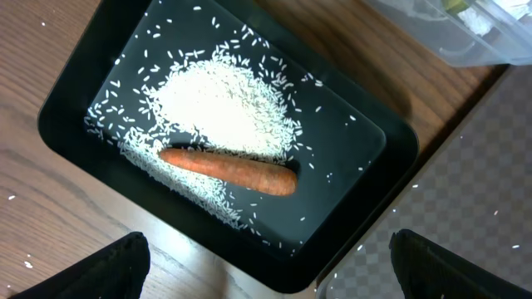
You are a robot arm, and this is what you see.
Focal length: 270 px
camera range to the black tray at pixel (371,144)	0.258 m
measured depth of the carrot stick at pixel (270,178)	0.241 m
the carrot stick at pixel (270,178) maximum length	0.127 m
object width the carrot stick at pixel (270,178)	0.022 m
